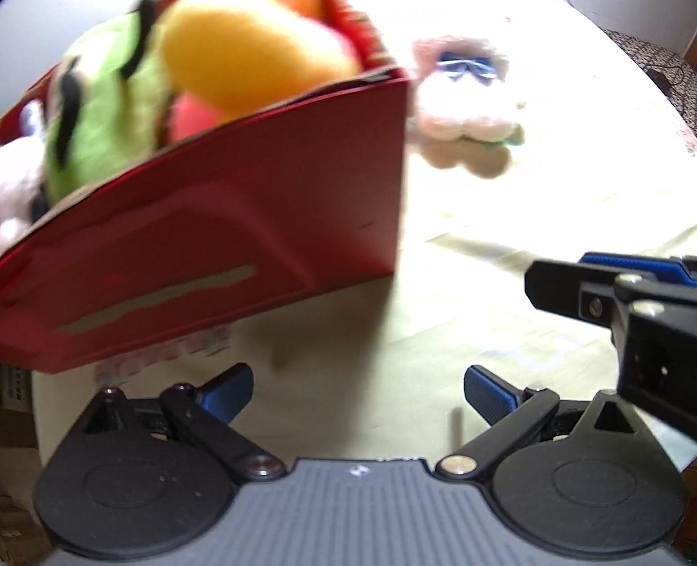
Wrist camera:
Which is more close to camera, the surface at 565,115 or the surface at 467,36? The surface at 467,36
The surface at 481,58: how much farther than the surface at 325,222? Roughly 0.079 m
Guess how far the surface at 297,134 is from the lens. Roughly 0.091 m
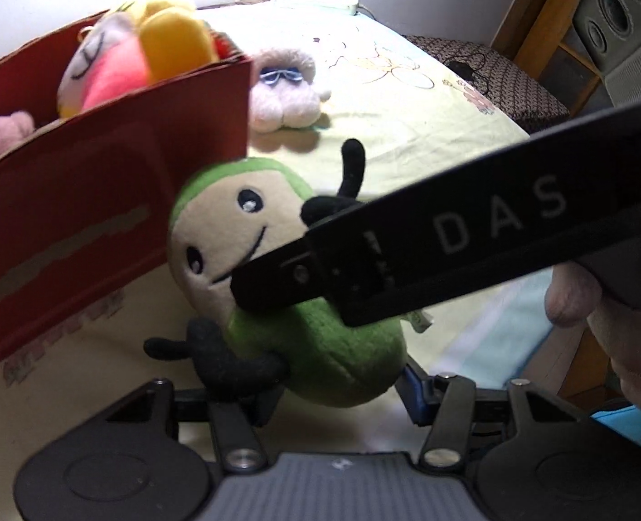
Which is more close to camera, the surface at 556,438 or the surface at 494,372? The surface at 556,438
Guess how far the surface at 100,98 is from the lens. Roughly 0.162 m
